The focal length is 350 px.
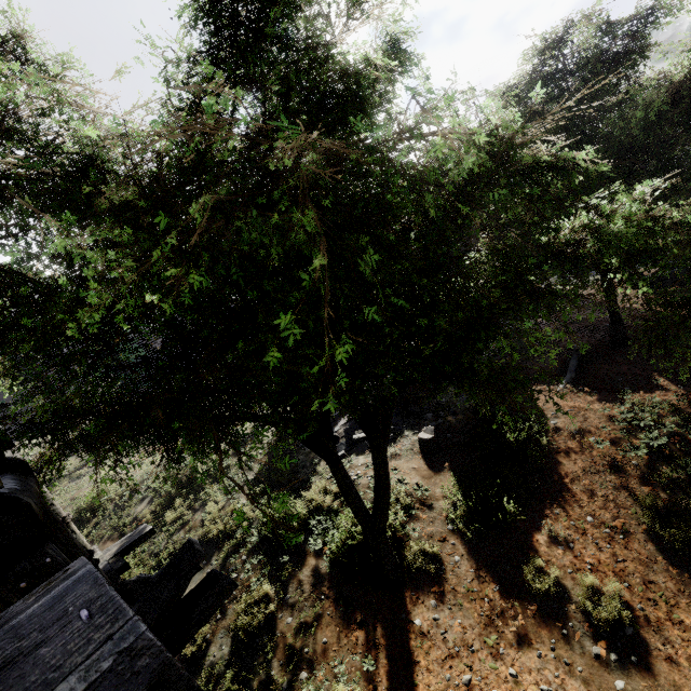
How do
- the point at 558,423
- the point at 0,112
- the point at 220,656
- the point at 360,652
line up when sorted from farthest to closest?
the point at 558,423 → the point at 220,656 → the point at 360,652 → the point at 0,112

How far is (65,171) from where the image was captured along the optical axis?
304 centimetres

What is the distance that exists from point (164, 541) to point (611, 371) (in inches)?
515

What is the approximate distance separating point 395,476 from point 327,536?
2.05 m

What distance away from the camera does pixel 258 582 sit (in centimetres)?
710

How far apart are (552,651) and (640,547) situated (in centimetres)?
234

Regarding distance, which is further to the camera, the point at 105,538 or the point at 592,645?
the point at 105,538

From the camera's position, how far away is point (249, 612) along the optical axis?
21.9 ft

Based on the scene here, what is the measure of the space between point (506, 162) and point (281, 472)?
9.43m

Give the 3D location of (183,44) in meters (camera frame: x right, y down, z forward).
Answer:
(-1.77, -3.28, 3.77)

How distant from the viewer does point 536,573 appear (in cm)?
590

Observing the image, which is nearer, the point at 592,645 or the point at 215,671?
the point at 592,645

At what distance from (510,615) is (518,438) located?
12.3ft

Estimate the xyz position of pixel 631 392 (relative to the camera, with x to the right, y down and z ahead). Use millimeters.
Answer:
(7084, 1165, 8570)

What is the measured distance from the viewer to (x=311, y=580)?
688 centimetres

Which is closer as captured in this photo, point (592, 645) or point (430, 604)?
point (592, 645)

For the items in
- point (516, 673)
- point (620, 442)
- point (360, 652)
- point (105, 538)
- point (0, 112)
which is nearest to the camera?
point (0, 112)

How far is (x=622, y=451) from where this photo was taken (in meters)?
7.38

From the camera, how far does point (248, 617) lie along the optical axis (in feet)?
21.1

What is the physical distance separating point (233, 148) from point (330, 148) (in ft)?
2.00

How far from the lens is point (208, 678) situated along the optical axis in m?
6.02

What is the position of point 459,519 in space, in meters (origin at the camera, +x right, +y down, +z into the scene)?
(2.28, 3.50, 6.93)

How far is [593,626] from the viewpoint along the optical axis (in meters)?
5.14
